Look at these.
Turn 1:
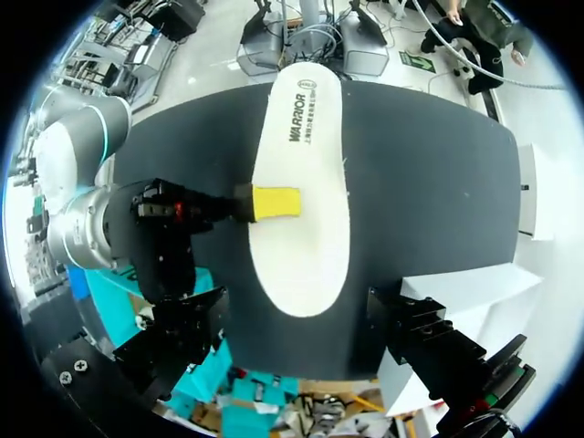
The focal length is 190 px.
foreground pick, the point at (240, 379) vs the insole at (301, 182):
the insole at (301, 182)
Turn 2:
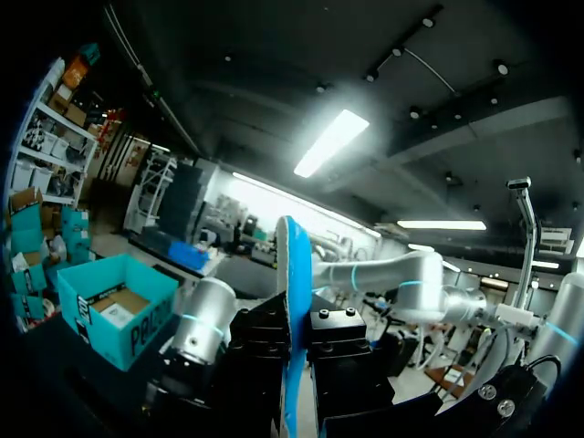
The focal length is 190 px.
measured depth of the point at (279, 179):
453.9 centimeters
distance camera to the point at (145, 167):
346.5 centimeters
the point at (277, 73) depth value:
185.5 centimeters
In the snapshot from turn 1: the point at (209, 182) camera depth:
34.1 centimeters
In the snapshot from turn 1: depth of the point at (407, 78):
83.1 centimeters
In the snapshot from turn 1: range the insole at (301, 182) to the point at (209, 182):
26.0 centimeters
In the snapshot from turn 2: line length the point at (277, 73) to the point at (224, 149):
297.9 centimeters
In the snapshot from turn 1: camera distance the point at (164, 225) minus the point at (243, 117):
-19.1 centimeters
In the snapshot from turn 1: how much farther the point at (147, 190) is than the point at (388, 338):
2.7 centimeters
